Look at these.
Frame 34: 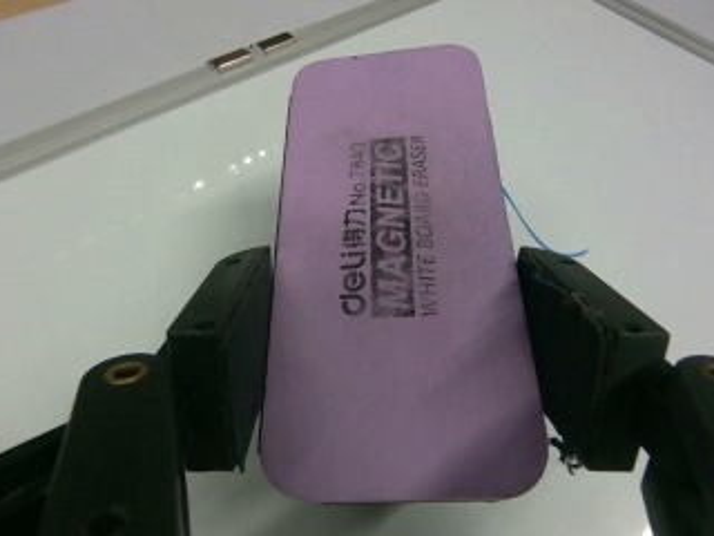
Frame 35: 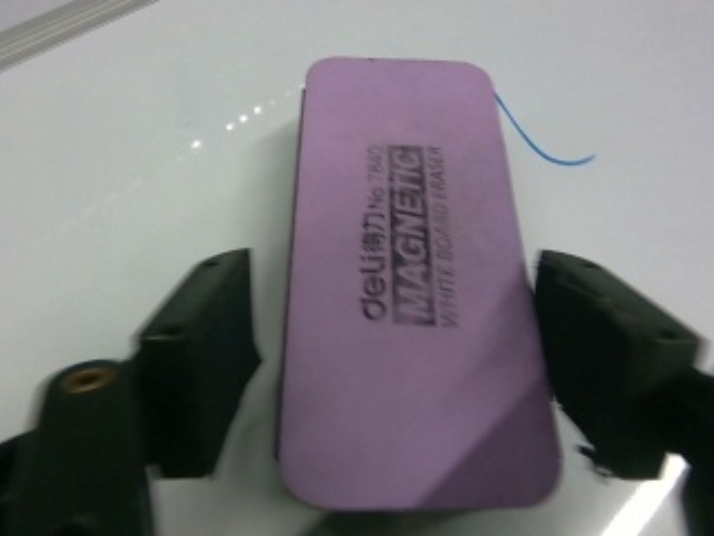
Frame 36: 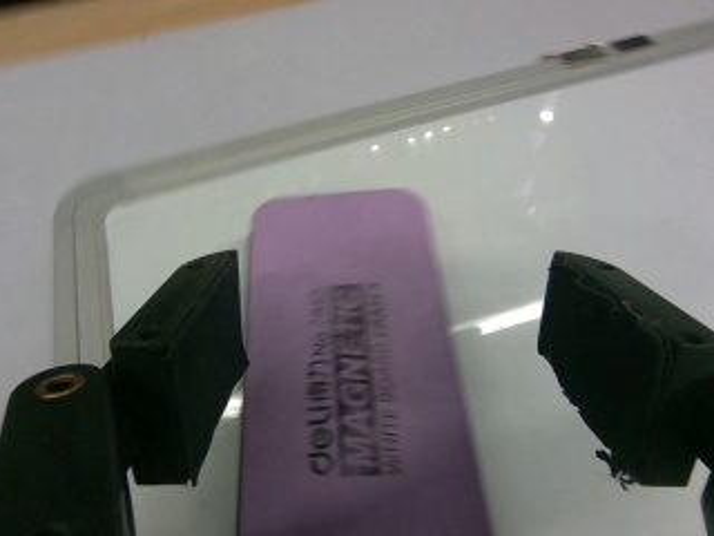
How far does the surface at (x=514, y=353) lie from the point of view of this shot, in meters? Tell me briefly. Close to 0.144 m.
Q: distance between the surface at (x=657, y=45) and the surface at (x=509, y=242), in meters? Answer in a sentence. It's about 0.135 m.
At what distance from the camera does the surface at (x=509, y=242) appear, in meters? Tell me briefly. 0.165 m, roughly.
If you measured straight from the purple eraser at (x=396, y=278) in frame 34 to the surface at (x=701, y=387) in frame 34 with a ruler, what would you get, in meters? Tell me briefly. Approximately 0.050 m.
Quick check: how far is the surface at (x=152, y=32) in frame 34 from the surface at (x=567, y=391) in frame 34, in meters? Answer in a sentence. My estimate is 0.266 m.
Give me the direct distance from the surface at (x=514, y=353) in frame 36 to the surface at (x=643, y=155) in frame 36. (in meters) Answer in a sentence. It comes to 0.102 m.
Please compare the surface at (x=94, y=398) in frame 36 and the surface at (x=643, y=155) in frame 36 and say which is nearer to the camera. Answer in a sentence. The surface at (x=94, y=398) in frame 36 is closest.
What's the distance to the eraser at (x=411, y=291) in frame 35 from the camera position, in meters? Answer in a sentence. I'd estimate 0.089 m.
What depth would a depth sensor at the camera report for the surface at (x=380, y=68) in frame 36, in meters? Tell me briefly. Estimated at 0.234 m.
